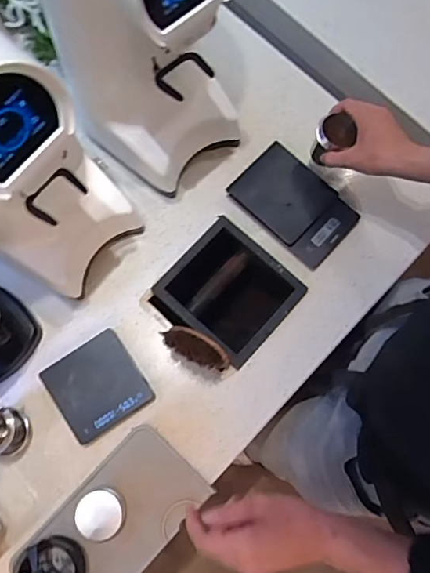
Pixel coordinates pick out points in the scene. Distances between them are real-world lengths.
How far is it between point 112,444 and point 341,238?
0.459 meters

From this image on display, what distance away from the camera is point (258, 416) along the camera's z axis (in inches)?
26.99

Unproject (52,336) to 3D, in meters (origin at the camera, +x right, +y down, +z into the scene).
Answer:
(-0.240, 0.074, 0.714)

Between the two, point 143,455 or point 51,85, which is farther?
point 143,455

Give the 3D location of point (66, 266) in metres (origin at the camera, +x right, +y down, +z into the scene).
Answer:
(-0.211, -0.029, 0.691)

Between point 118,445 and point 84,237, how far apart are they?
11.80 inches

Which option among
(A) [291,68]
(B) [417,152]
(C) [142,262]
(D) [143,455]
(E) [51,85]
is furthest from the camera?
(A) [291,68]

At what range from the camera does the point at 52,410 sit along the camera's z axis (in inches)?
27.00

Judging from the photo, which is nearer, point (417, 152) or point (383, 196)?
point (417, 152)

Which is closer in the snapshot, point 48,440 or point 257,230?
point 48,440

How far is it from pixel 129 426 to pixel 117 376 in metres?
0.072

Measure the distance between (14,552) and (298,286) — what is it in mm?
539

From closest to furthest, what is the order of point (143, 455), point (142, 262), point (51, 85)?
point (51, 85), point (143, 455), point (142, 262)

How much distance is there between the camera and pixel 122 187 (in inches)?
30.19

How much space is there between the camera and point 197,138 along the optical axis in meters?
0.743

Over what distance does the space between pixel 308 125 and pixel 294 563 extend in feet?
2.079

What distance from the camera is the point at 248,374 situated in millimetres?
705

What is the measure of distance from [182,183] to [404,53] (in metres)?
0.461

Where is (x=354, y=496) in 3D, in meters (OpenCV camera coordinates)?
(0.180, 0.271, 0.608)

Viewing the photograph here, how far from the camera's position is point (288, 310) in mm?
722

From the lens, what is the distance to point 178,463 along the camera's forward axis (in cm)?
67.3

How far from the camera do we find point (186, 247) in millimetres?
739

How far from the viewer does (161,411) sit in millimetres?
691
